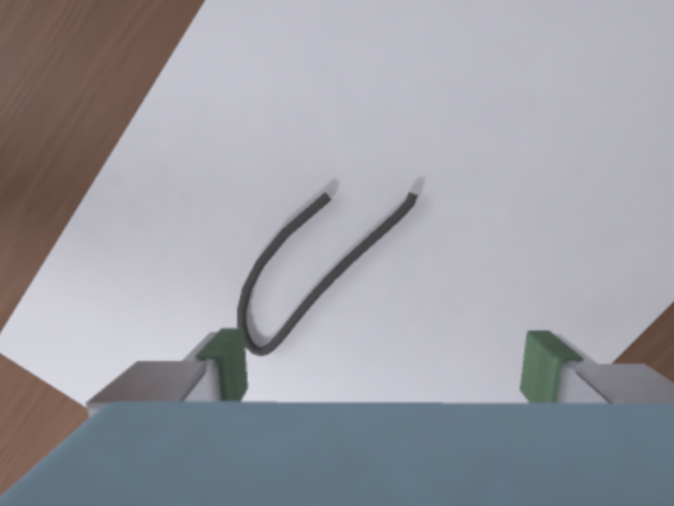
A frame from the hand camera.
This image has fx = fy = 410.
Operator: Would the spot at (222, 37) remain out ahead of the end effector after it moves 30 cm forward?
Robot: no
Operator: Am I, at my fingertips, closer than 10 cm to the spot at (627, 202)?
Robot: no
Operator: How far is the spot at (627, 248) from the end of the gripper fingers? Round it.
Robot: 19 cm
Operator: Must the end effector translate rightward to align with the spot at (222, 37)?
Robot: no
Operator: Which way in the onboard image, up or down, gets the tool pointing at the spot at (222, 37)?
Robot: up
